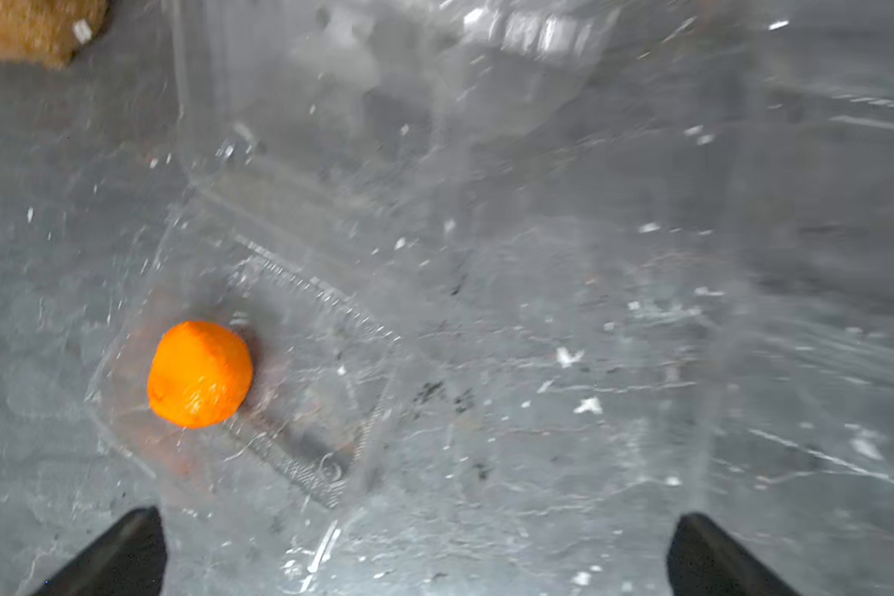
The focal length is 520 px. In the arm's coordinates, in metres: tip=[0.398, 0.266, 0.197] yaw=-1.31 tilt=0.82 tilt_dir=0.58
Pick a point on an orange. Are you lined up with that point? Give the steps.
Orange: at (199, 374)
Spot straight below the gripper: (541, 461)
Gap right in the picture ≈ -0.180 m
Gap up in the picture ≈ 0.040 m
Picture right, in the arm's axes = (cos(yaw), sin(yaw)) = (cos(-1.31), sin(-1.31)) = (0.258, -0.966)
Picture up, in the arm's axes = (-sin(yaw), cos(yaw)) = (0.966, 0.258)
Move = gap right × picture right + gap up × picture up = -0.180 × (0.258, -0.966) + 0.040 × (0.966, 0.258) = (-0.008, 0.184) m
New position = tip + move = (0.398, 0.266) + (-0.008, 0.184) = (0.390, 0.450) m
Length of the move = √((-0.008)² + 0.184²) = 0.184 m
Lined up (within 0.02 m)? 0.184 ≥ 0.02, so no
